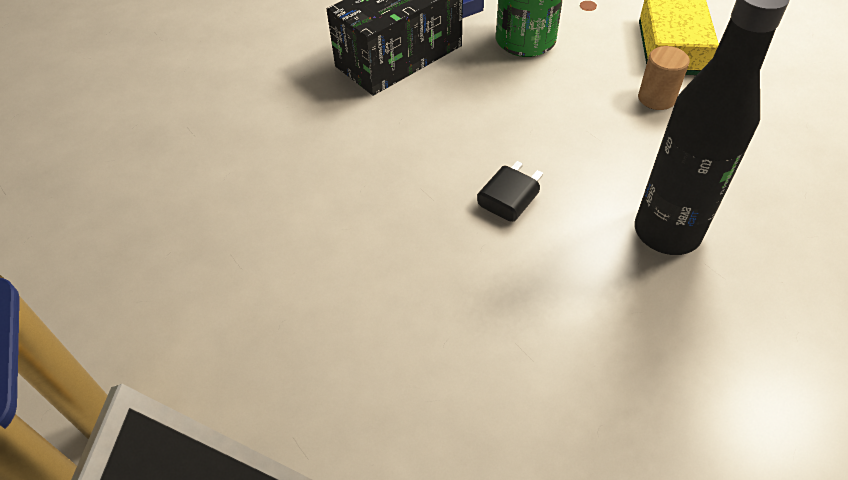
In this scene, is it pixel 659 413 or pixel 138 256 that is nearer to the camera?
pixel 659 413

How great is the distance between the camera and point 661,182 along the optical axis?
541 mm

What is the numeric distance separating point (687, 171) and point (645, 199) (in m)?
0.07

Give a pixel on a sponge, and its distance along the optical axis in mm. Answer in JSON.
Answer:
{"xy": [679, 30], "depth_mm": 723}

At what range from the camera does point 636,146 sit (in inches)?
26.40

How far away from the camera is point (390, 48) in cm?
70.0

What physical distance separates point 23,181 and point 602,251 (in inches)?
21.86

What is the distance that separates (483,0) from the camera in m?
0.81

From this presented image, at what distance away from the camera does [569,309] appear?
0.56 meters

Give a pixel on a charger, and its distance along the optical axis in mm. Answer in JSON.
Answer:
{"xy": [509, 192], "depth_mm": 609}

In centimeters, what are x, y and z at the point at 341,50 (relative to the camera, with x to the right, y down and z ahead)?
(-8.9, -20.3, 72.6)

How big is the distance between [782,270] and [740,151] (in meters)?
0.14

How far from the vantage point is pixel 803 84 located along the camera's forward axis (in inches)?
28.46

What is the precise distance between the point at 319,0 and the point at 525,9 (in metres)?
0.28

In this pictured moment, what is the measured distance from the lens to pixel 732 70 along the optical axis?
45.3 cm

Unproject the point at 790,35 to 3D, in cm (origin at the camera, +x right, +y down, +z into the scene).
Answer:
(42.1, -23.5, 77.7)

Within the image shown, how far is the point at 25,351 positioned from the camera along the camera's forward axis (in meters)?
0.39

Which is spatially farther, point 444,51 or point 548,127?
point 444,51

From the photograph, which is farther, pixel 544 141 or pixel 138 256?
pixel 544 141
